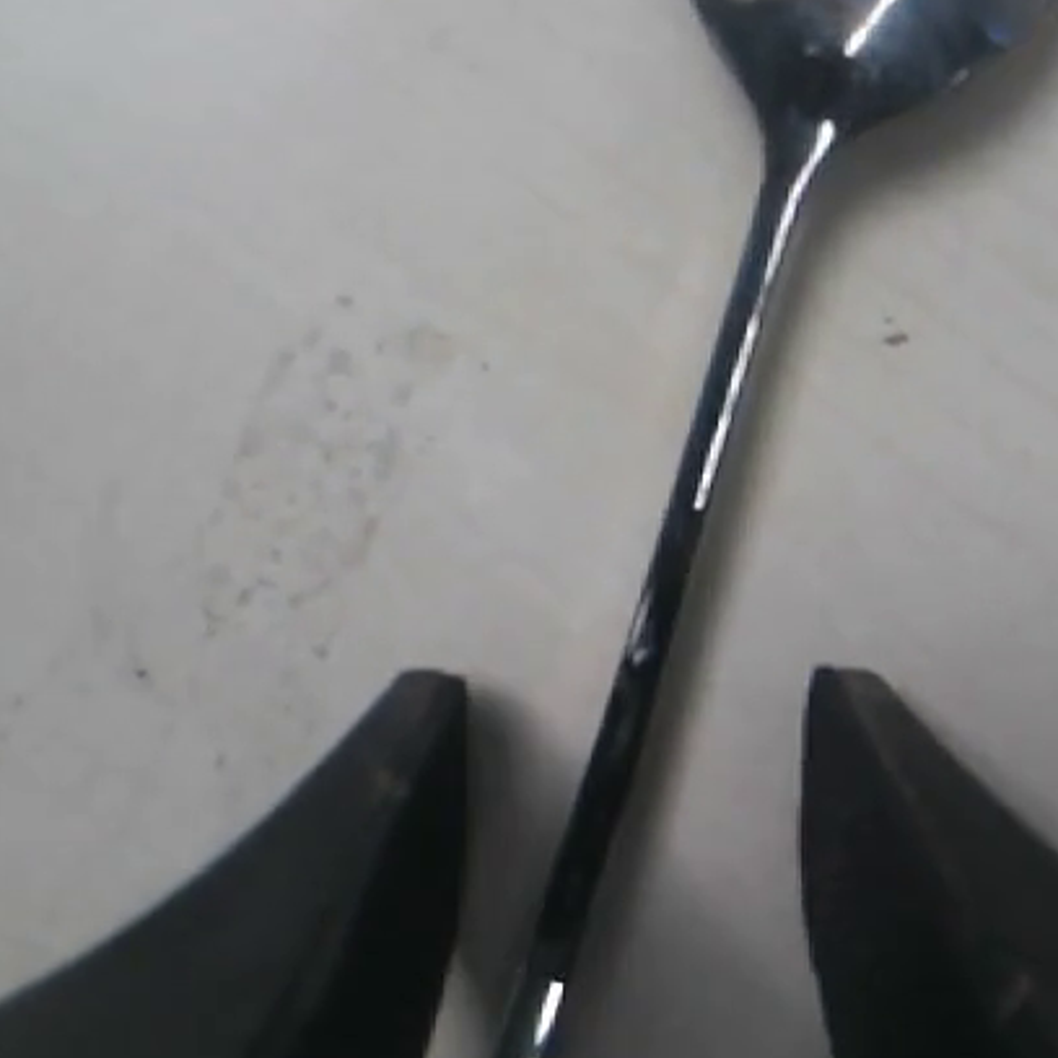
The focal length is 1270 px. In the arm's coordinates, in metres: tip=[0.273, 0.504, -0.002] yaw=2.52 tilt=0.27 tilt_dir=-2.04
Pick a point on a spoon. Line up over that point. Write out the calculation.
Spoon: pixel (717, 411)
Going straight down, the gripper lands at: (639, 755)
Offset right in the image ~ 0.006 m
Offset up in the image ~ 0.033 m
Image right, in the arm's axes = (cos(yaw), sin(yaw)) = (cos(2.52), sin(2.52)) = (-0.813, 0.582)
Image up, in the arm's axes = (-sin(yaw), cos(yaw)) = (-0.582, -0.813)
Move = offset right * image right + offset up * image up = 0.006 * (-0.813, 0.582) + 0.033 * (-0.582, -0.813) = (-0.024, -0.023) m
Target = tip + move = (0.273, 0.504) + (-0.024, -0.023) = (0.249, 0.481) m
Length of the move = sqrt((-0.024)**2 + (-0.023)**2) = 0.033 m
Lined up already (within 0.02 m)? 0.033 >= 0.02, so no
